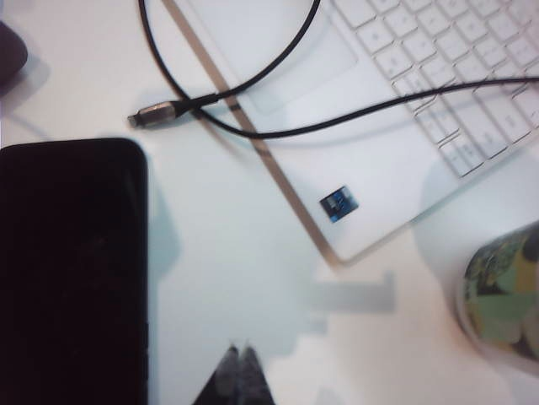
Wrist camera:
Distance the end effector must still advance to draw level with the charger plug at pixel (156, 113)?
14.4 centimetres
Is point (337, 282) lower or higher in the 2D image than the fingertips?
Higher
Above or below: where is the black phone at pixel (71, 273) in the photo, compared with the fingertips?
Above
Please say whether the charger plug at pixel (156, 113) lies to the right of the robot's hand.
No
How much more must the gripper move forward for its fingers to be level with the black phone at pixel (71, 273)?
7.8 centimetres
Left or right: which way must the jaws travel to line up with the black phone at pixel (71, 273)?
Left
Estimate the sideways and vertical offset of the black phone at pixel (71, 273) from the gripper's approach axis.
Left 9.2 centimetres; down 4.7 centimetres
